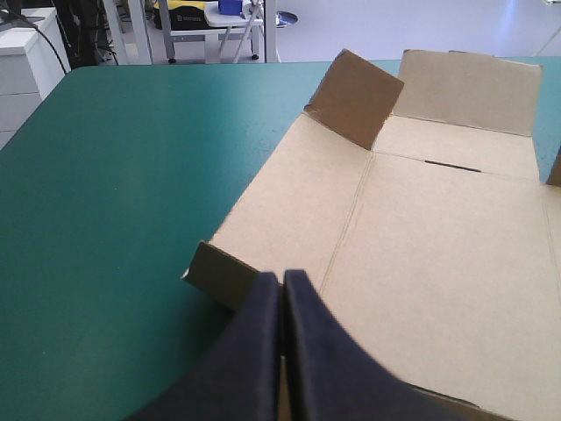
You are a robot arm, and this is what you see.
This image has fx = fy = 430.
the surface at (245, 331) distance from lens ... 0.085m
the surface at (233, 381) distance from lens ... 0.069m
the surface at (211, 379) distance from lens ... 0.070m
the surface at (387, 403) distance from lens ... 0.061m
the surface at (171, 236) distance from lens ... 0.402m
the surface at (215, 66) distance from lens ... 0.723m
